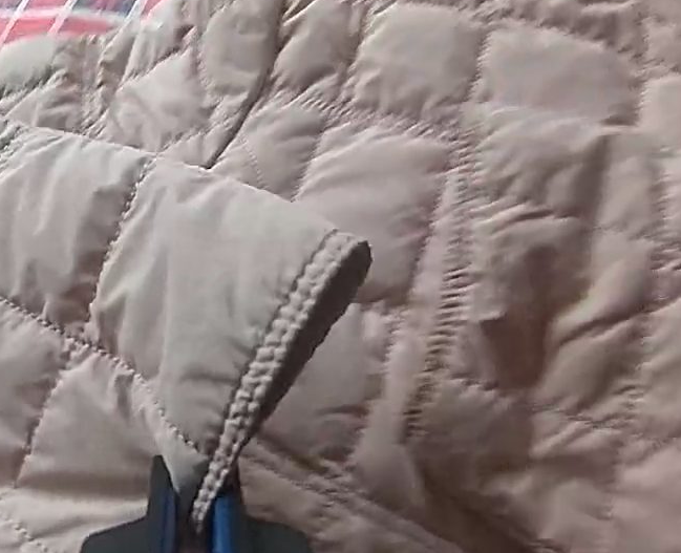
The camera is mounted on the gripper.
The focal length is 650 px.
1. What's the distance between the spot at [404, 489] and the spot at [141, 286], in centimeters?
9.1 cm
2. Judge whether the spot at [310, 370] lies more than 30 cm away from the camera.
no
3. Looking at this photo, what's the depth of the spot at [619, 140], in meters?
0.165 m
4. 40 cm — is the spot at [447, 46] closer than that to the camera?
yes
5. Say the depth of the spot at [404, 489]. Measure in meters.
0.171 m
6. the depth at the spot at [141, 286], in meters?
0.133 m
